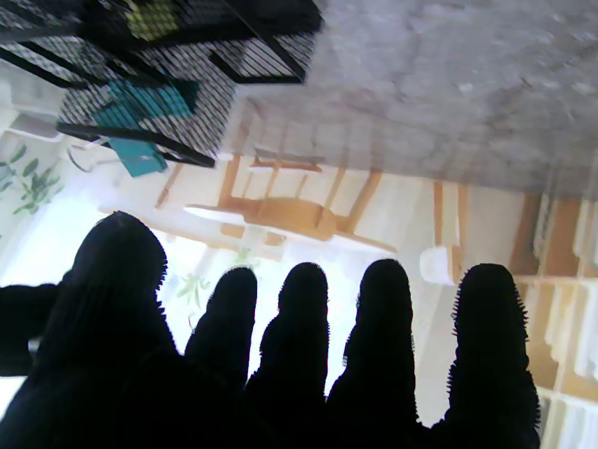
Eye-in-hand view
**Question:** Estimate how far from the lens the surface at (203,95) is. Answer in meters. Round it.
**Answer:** 0.23 meters

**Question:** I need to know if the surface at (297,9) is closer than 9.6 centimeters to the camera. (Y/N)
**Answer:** N

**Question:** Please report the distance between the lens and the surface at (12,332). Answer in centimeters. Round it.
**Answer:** 27 centimeters

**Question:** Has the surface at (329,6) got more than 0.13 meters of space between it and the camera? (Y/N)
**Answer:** Y

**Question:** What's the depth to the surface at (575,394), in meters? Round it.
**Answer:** 0.39 meters

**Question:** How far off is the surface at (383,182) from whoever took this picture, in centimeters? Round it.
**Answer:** 56 centimeters

